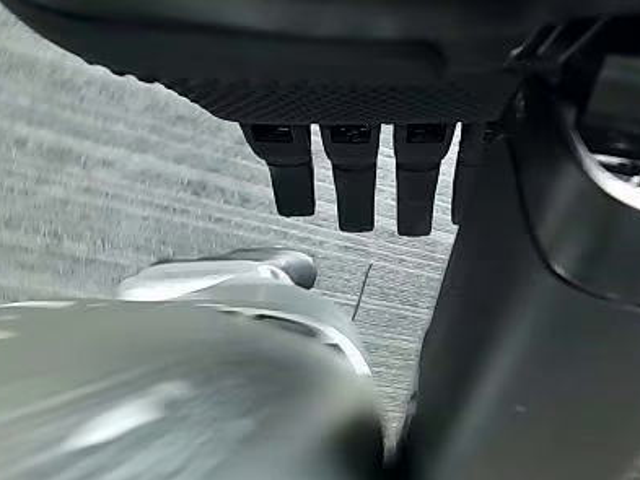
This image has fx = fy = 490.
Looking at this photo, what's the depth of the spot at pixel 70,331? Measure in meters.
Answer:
0.157 meters
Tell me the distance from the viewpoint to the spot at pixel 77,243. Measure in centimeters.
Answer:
60.7 centimeters
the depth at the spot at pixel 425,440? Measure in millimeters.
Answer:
90 millimeters
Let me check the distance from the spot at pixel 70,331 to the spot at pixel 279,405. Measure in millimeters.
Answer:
73 millimeters
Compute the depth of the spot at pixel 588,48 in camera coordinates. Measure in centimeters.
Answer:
5.4 centimeters
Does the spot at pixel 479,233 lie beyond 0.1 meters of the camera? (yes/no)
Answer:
no
